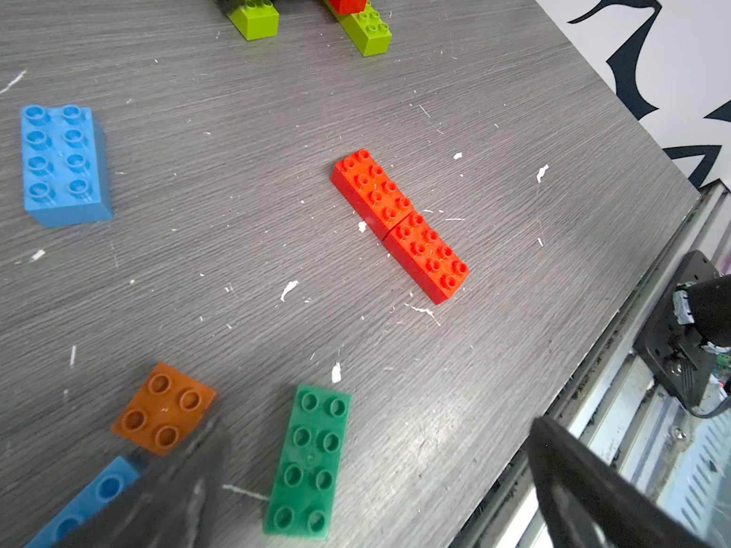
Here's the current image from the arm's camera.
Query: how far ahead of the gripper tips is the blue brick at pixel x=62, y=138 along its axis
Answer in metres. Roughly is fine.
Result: 0.13 metres
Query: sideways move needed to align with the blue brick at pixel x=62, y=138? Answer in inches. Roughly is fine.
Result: Left by 7 inches
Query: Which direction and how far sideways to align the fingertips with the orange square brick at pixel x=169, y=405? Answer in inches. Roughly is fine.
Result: Left by 4 inches
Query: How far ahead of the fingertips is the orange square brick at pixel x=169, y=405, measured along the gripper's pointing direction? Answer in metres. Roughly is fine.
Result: 0.04 metres
